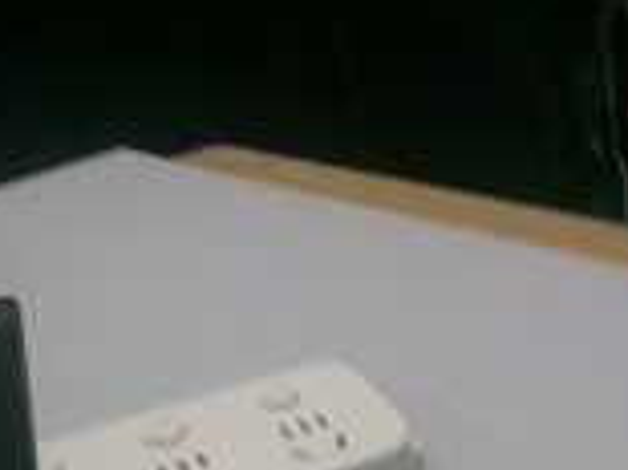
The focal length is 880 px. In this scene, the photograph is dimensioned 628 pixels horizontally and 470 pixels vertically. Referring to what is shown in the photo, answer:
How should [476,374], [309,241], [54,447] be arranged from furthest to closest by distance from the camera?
1. [309,241]
2. [476,374]
3. [54,447]

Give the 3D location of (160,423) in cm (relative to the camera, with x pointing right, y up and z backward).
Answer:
(-5.3, -6.5, -30.3)

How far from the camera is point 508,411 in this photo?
346mm

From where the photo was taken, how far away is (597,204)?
6.427 ft

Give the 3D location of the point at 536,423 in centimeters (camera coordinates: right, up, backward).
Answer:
(8.6, -7.3, -33.6)

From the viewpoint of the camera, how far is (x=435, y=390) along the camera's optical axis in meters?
0.364

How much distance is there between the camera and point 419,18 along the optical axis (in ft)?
5.633

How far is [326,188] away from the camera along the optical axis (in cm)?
67.2

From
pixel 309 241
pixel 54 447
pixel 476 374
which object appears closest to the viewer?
pixel 54 447

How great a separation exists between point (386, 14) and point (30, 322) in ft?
4.418

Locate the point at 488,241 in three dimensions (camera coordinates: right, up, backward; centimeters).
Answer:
(10.2, -0.4, -51.8)

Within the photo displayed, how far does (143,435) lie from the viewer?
0.296 meters

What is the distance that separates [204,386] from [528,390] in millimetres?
139

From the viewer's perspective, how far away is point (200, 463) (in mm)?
280

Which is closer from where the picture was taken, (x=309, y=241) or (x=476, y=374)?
(x=476, y=374)

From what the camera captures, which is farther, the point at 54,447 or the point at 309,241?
the point at 309,241

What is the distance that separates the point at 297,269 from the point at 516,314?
134 mm

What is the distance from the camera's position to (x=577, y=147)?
192.0cm

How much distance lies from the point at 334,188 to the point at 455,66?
114.6 centimetres

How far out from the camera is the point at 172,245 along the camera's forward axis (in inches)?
21.85

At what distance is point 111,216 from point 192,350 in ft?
0.764

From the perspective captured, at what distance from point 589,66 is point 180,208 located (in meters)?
1.573
